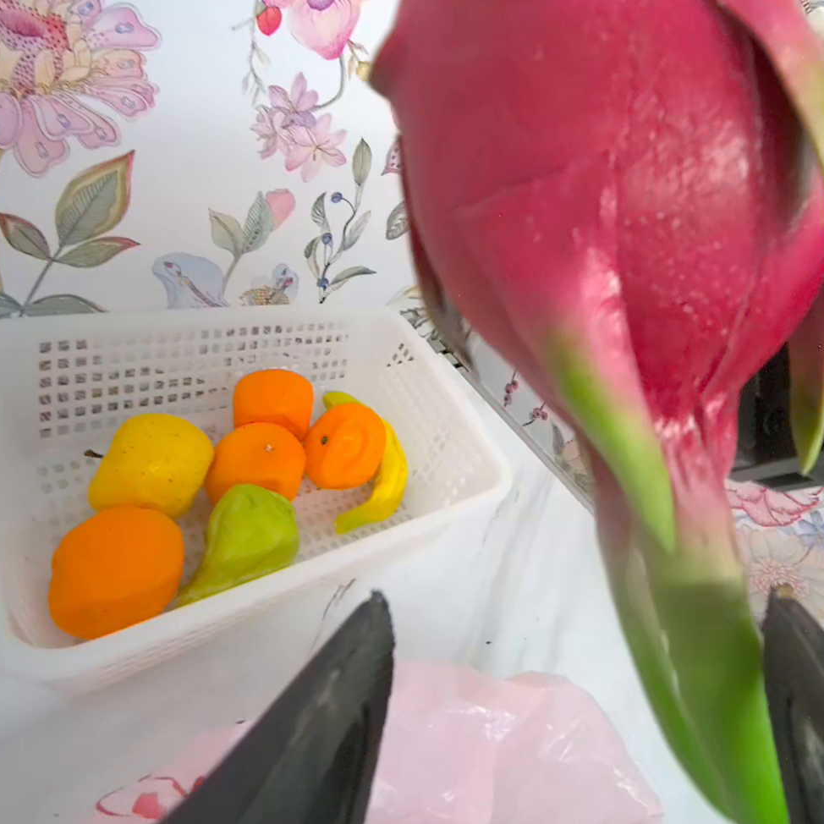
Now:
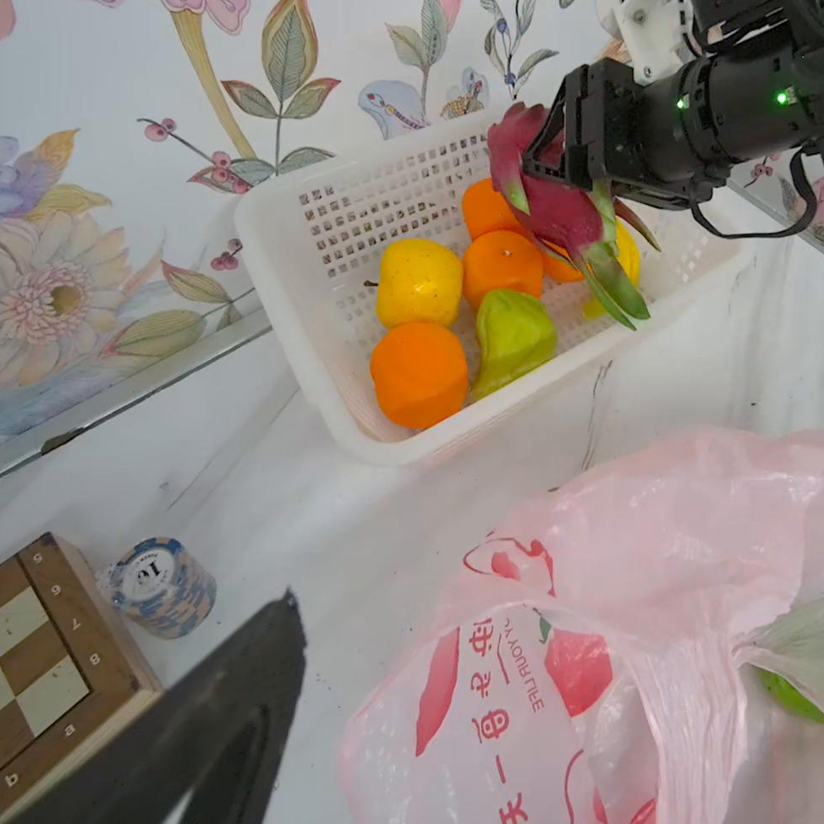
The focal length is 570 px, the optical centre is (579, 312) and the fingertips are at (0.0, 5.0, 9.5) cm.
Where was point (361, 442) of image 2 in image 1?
[5, 645]
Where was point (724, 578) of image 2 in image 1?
out of view
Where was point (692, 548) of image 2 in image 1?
[380, 794]
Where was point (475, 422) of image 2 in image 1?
[167, 635]
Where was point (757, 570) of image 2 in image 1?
[443, 823]
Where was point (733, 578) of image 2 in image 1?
out of view
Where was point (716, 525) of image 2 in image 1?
[409, 765]
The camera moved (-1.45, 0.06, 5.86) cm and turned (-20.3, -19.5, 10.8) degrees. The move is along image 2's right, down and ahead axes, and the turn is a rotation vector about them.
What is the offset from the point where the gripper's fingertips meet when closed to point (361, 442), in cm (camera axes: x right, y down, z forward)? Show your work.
Match in image 1: (5, 645)
Lens distortion: small, but non-square pixels can throw off triangulation
Estimated depth ≈ 31.8 cm
Right of the camera ≈ -12.2 cm
Down from the camera ≈ 6.8 cm
Offset = (right, down, depth) - fingertips = (-12.2, 6.8, 31.8) - (0.0, 5.0, 9.5) = (-12.2, 1.8, 22.3) cm
Is that point where the fingertips would close? no
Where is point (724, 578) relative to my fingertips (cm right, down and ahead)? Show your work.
Match in image 1: out of view, so can't triangulate
Estimated depth ≈ 28.1 cm
Right of the camera ≈ 7.1 cm
Down from the camera ≈ 12.3 cm
Offset = (right, down, depth) - fingertips = (7.1, 12.3, 28.1) - (0.0, 5.0, 9.5) = (7.1, 7.3, 18.6) cm
Is that point where the fingertips would close? no
